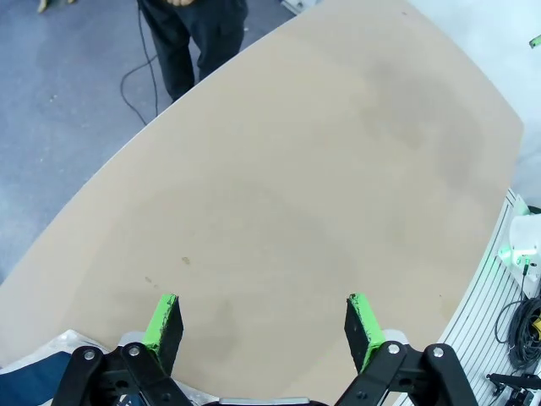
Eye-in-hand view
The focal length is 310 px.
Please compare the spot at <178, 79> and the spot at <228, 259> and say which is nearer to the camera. It's the spot at <228, 259>.
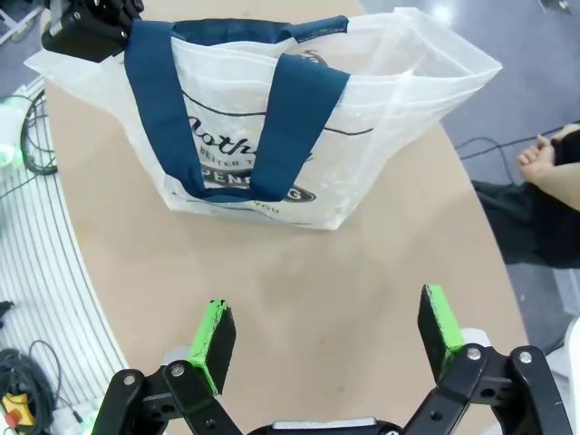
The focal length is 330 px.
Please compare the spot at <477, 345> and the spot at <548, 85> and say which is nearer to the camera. It's the spot at <477, 345>.
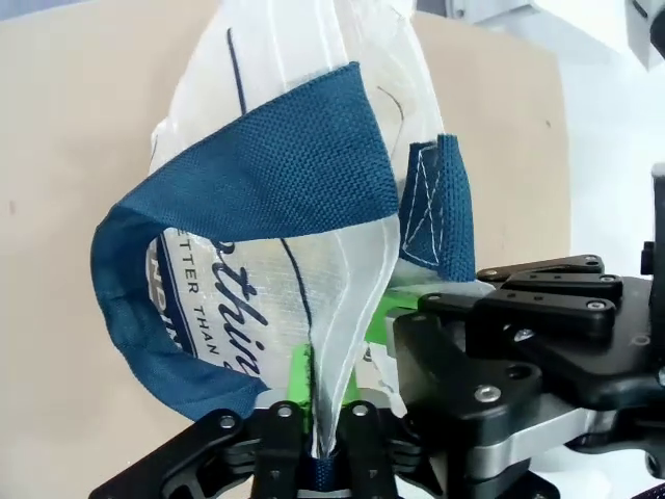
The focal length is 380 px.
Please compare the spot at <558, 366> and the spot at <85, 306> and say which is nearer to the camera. It's the spot at <558, 366>.
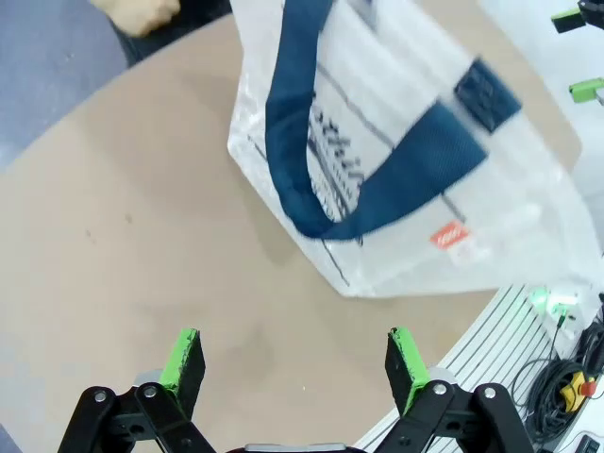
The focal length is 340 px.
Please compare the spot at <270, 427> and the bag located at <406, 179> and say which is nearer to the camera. It's the bag located at <406, 179>.
